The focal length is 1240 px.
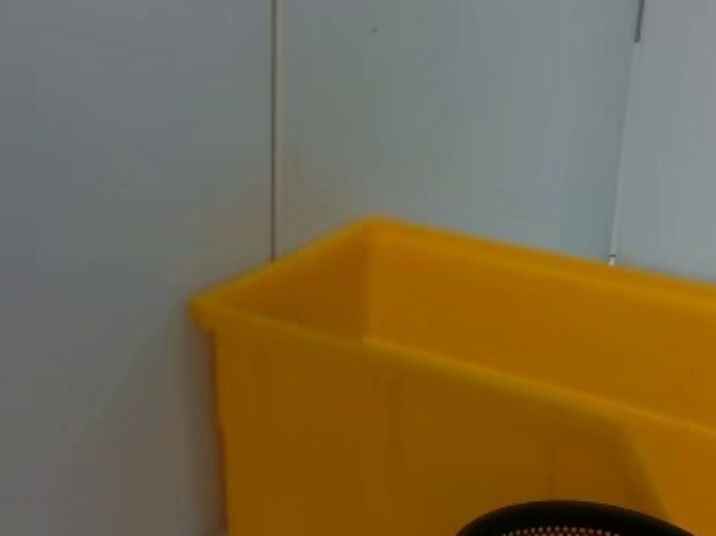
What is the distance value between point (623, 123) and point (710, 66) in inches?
2.78

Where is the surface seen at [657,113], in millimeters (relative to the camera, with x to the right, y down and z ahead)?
(205, -106, 871)

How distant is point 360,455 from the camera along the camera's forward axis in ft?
1.580

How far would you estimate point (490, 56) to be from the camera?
0.691m

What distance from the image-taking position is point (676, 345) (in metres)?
0.532

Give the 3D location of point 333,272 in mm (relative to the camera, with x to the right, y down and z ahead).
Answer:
(-11, 2, 578)

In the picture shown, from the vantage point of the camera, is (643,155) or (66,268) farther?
(643,155)

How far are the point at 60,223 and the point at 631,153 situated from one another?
21.65 inches

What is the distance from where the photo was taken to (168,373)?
0.504 metres

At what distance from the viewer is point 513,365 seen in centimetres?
57.7

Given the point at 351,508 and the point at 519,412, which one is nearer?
the point at 519,412

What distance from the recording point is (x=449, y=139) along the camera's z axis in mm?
672

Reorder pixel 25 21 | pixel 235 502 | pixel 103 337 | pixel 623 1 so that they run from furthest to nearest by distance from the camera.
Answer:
1. pixel 623 1
2. pixel 235 502
3. pixel 103 337
4. pixel 25 21

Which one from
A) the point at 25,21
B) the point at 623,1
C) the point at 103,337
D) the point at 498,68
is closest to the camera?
the point at 25,21

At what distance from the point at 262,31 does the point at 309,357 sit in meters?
0.137

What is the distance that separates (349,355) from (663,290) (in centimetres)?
14.9

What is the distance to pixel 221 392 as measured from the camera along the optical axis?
0.512 metres

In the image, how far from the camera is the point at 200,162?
1.616 feet

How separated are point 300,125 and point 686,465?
0.725 ft

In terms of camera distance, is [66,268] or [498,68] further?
[498,68]

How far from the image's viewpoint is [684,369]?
0.534 m

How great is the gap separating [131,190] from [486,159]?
0.990 ft

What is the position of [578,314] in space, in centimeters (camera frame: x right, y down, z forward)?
(9.6, 2.1, 55.4)
